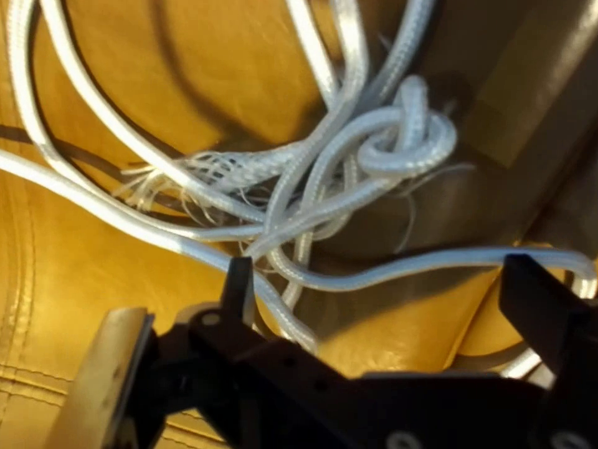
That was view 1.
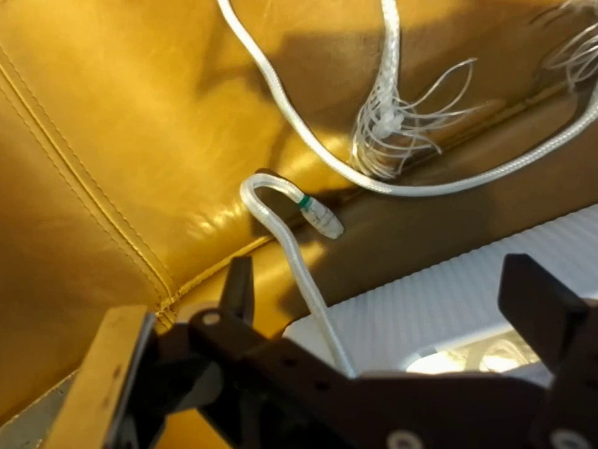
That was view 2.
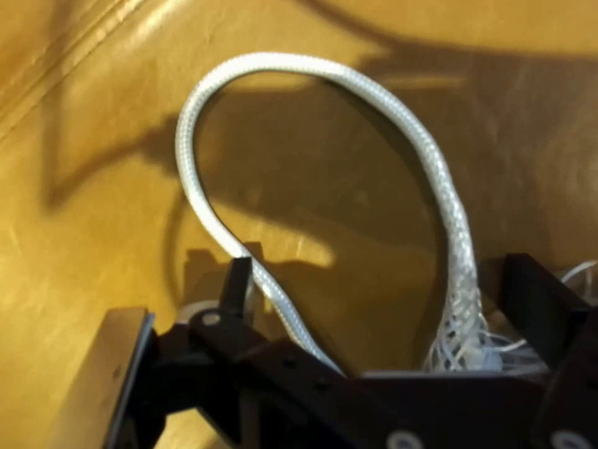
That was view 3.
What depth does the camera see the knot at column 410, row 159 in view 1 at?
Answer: 13.2 cm
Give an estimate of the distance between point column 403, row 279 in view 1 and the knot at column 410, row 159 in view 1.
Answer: 6.6 cm
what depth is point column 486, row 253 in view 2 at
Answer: 26.1 cm
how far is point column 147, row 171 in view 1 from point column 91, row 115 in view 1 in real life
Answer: 2.8 cm
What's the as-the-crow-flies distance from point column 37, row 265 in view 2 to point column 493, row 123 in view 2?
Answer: 25.1 cm
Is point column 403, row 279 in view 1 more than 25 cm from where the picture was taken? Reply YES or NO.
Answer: NO
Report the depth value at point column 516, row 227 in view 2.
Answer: 26.4 cm
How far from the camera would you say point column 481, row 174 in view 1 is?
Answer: 15.8 cm
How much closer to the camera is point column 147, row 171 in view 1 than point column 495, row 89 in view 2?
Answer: 6.6 cm
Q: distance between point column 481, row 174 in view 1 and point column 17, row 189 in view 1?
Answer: 17.8 cm
